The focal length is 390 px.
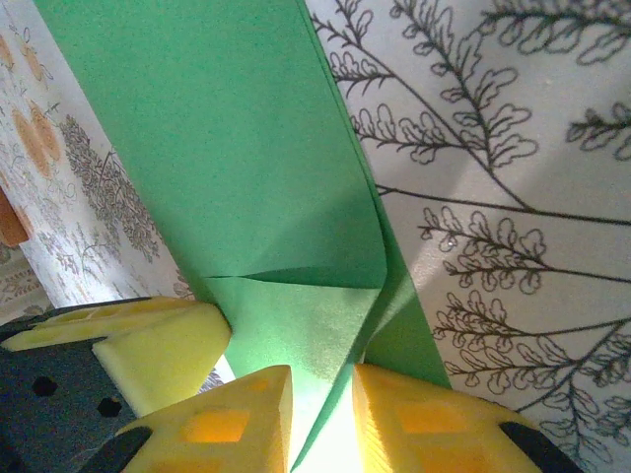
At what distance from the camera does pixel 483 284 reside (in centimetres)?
5.9

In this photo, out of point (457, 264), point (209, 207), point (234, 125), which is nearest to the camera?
point (457, 264)

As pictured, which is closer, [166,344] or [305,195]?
[305,195]

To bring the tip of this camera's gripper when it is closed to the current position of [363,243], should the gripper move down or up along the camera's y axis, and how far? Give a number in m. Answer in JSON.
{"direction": "up", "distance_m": 0.034}

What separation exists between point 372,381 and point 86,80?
13.1 cm

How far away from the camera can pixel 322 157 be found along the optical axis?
0.071 metres

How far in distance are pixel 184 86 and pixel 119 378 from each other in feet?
0.260

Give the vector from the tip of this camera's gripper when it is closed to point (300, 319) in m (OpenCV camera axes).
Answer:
(-0.006, -0.014, 0.005)

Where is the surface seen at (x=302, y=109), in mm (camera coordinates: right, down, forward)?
(-3, -23, 69)

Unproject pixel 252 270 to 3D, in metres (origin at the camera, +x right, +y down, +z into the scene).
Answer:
(-0.018, 0.009, 0.105)

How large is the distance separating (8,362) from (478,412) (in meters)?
0.115

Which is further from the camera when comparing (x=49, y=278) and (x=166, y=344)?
(x=49, y=278)

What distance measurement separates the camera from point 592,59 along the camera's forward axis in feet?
0.130

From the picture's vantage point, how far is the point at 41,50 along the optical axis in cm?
14.5

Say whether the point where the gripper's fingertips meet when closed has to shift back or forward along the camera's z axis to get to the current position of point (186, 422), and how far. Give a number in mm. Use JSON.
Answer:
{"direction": "back", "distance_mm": 28}

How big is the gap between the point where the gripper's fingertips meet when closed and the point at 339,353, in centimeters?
0.8

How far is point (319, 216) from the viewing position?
3.06 inches

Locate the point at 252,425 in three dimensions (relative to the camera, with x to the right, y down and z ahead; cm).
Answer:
(-1.1, 3.2, 6.5)

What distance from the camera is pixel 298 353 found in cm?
10.6

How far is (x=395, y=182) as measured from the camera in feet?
0.205

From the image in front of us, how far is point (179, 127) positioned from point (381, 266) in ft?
0.212

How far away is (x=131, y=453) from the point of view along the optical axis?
2.24 inches

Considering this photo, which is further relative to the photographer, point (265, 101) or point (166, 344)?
point (166, 344)

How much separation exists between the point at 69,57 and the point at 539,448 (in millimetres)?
167

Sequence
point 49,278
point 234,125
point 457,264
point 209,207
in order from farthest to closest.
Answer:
point 49,278, point 209,207, point 234,125, point 457,264

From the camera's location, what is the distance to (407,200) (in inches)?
2.46
